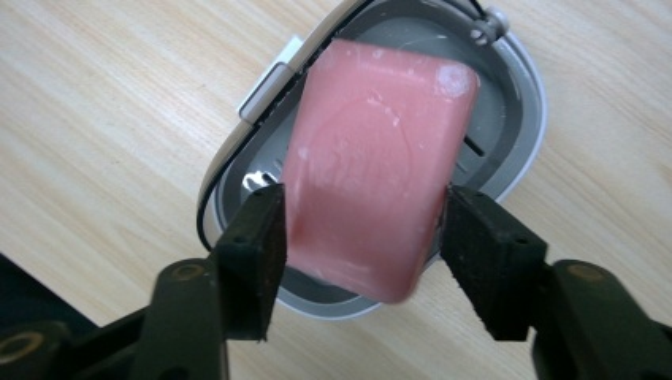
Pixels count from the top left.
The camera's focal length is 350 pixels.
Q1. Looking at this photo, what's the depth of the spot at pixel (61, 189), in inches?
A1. 7.8 inches

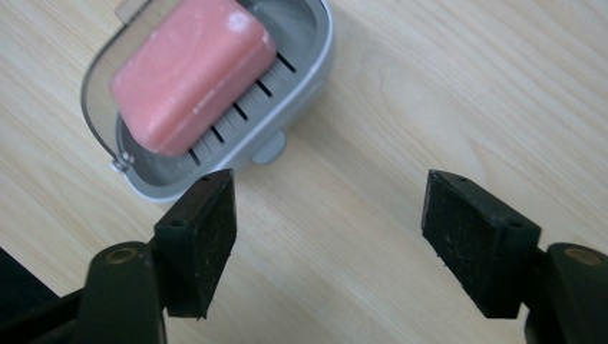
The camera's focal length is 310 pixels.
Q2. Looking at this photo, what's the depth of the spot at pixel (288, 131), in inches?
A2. 7.8 inches

